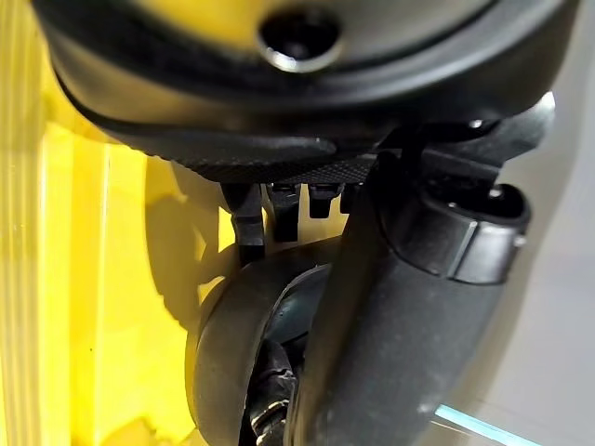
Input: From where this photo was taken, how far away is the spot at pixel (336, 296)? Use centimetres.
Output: 6.6 centimetres, roughly.
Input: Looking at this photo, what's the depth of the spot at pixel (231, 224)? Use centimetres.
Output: It's roughly 15.2 centimetres from the lens.
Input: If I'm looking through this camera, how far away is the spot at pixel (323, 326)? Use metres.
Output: The depth is 0.070 metres.
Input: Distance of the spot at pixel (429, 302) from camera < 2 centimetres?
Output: no
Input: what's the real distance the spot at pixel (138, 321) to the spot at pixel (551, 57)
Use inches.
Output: Straight line: 5.8 inches.
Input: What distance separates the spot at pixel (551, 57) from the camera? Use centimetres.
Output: Its depth is about 4.2 centimetres.
